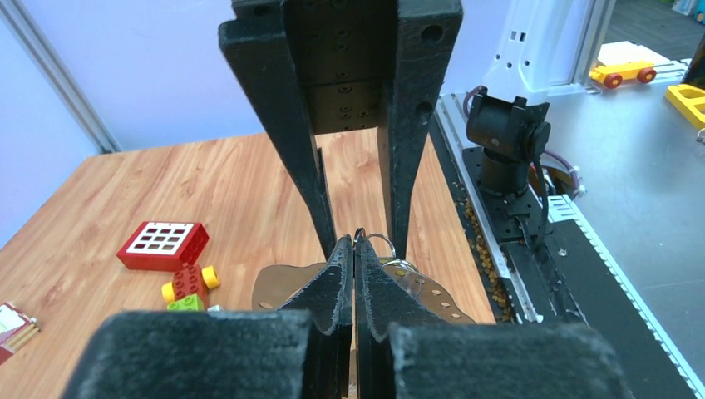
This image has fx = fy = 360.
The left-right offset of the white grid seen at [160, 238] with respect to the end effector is 27 centimetres left.
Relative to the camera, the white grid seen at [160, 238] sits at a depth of 48 centimetres.
